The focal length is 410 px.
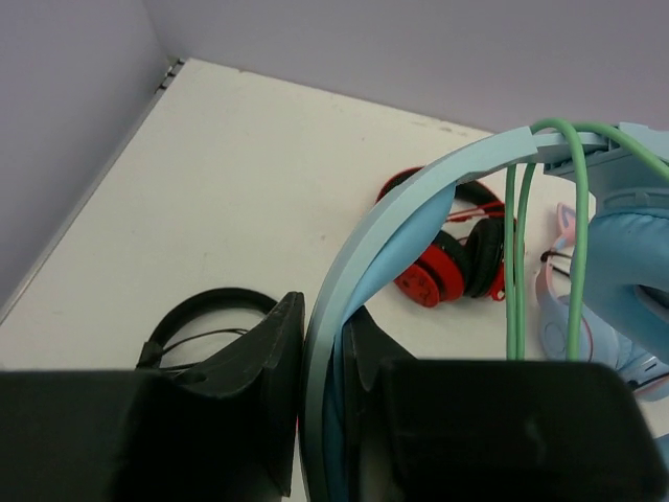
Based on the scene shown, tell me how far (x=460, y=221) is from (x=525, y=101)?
0.208 m

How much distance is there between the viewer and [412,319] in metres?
0.459

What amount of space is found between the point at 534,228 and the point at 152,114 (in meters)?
0.548

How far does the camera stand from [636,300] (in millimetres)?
162

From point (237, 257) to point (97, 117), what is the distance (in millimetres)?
289

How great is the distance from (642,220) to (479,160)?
2.91 inches

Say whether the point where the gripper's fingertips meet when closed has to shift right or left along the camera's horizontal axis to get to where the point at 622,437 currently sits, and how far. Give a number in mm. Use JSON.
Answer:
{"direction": "right", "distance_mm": 27}

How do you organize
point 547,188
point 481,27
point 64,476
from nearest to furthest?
point 64,476 → point 481,27 → point 547,188

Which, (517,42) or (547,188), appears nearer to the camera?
(517,42)

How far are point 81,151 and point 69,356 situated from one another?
27.3 centimetres

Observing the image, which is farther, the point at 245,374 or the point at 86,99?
the point at 86,99

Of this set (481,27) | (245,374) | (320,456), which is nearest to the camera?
(245,374)

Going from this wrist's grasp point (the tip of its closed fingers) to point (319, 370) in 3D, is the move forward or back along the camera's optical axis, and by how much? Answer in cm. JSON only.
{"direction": "back", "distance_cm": 4.2}

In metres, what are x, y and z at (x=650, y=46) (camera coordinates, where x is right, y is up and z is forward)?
(0.336, 0.224, 0.433)

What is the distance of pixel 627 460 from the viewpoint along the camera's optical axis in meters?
0.030

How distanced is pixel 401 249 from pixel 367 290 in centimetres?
1.5

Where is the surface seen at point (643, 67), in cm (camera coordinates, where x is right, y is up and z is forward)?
(34.3, 21.1, 45.2)

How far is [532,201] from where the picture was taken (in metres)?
0.534

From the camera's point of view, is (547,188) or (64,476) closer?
(64,476)

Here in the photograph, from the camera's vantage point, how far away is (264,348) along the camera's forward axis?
92 millimetres

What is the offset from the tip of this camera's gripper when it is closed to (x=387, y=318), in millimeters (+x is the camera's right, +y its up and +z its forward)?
(62, -53, 308)

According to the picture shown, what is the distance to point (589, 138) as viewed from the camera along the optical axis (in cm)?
12.7

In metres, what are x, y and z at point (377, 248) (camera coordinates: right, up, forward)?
(0.011, 0.002, 0.107)

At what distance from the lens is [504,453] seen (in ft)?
0.096

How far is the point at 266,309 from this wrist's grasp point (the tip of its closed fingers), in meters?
0.294

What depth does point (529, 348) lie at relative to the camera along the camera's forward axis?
1.462 ft

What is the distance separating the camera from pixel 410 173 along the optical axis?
503 mm
